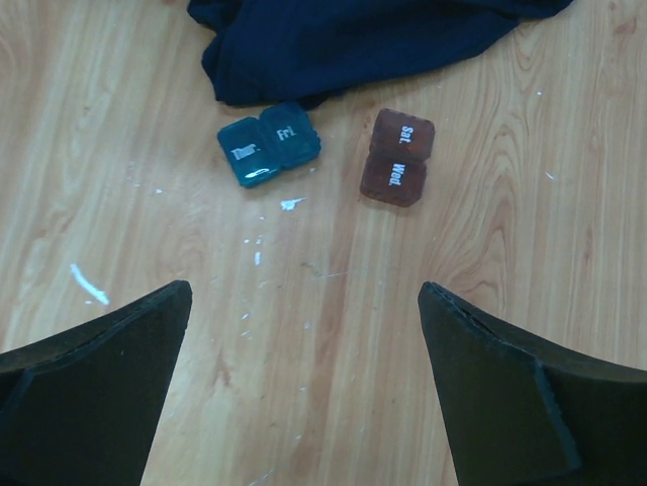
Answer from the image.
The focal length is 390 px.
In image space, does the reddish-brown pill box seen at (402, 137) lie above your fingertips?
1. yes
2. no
1
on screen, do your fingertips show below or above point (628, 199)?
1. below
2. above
1
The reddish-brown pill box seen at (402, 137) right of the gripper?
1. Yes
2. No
1
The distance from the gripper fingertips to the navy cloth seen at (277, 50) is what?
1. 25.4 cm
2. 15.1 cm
2
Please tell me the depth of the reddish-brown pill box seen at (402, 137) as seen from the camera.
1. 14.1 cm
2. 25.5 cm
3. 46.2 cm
2
